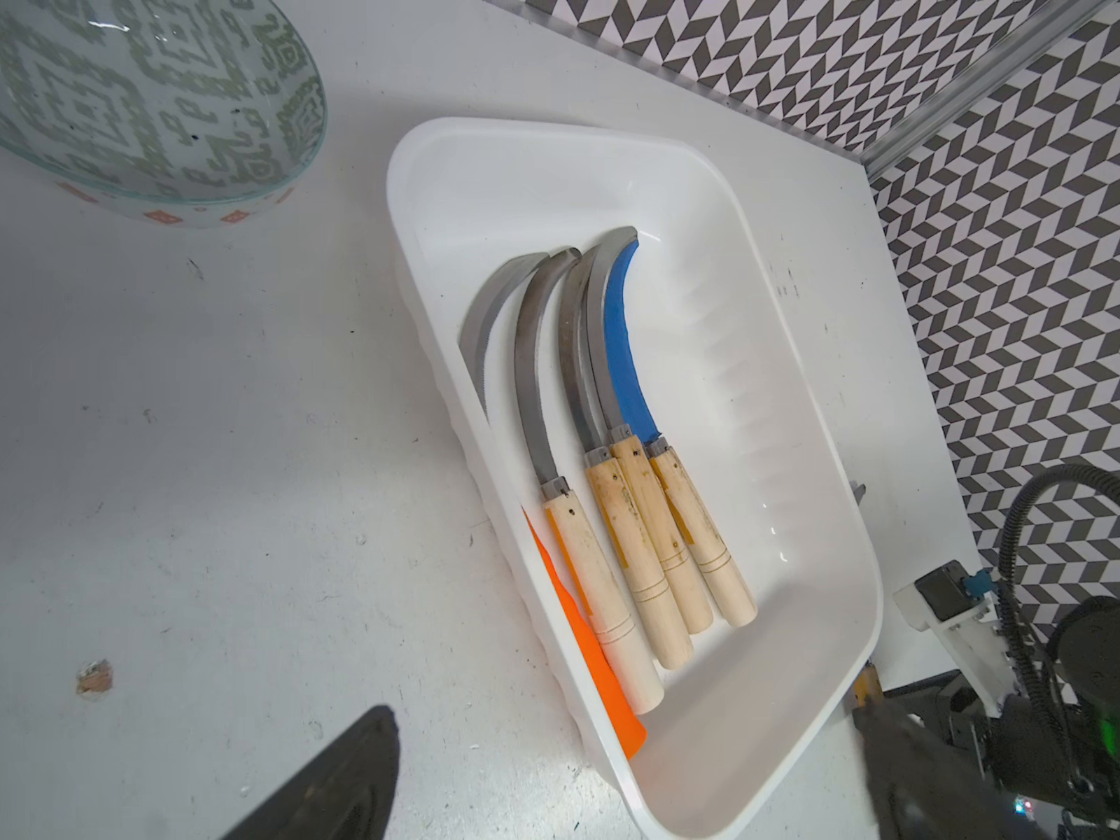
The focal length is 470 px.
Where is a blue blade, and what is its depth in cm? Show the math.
Position in the image: (635, 412)
Endpoints: (617, 257), (638, 436)
Size in pixels = √((638 - 617)² + (436 - 257)²) = 180 px
Physical size ≈ 13.0 cm
Distance = focal length · physical size / size in pixels = 470 · 13.0 / 180 = 33.9 cm
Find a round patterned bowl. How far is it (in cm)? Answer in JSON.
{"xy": [159, 100], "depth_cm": 20.9}
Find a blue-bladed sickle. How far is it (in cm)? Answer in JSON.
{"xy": [724, 579], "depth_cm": 33.9}
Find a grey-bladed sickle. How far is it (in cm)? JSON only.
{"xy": [481, 313], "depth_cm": 29.7}
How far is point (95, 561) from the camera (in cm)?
18.1
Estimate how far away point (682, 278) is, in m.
0.402
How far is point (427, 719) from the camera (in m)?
0.231
